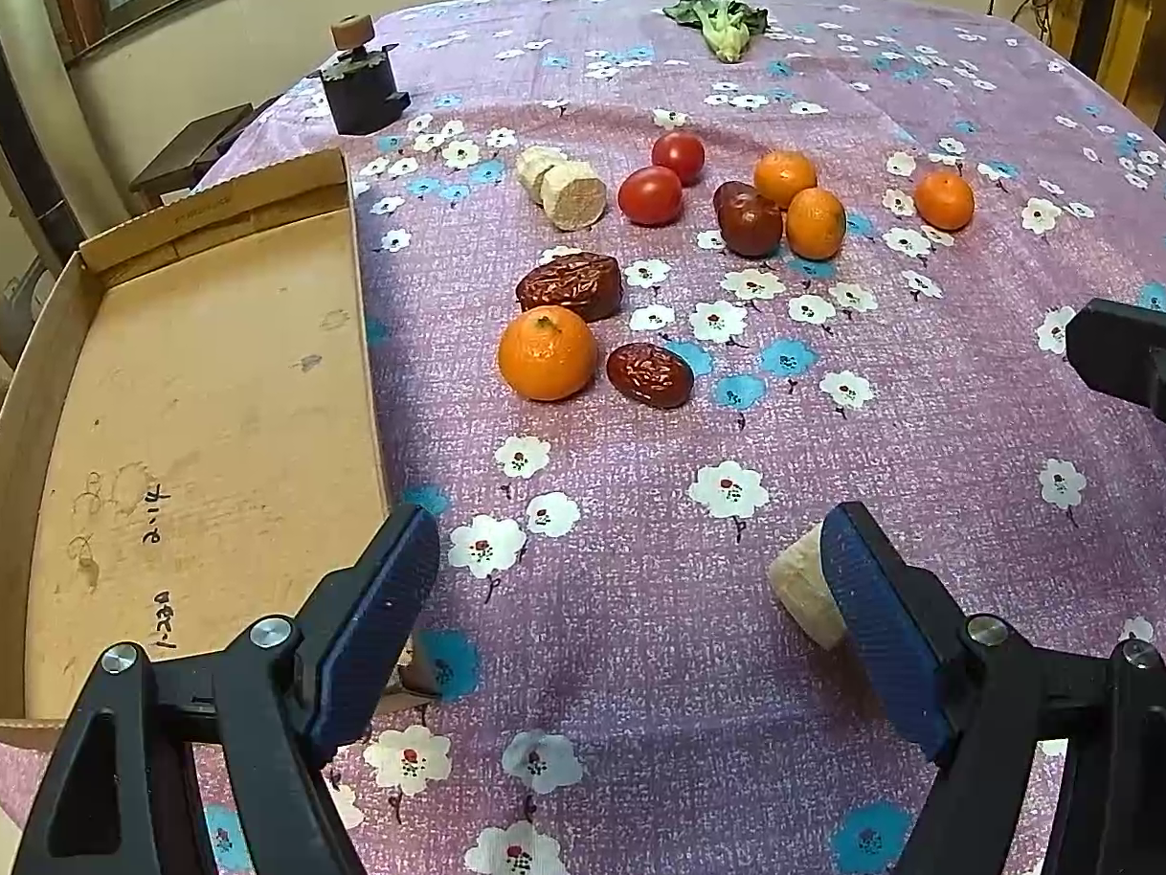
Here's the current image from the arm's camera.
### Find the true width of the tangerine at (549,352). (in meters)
0.035

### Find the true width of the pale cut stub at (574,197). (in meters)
0.033

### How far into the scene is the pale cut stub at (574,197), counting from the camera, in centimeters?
28.5

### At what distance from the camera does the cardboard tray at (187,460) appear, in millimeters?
193

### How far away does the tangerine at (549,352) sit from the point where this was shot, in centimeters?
20.5

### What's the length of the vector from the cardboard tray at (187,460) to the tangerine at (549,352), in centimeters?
16.3

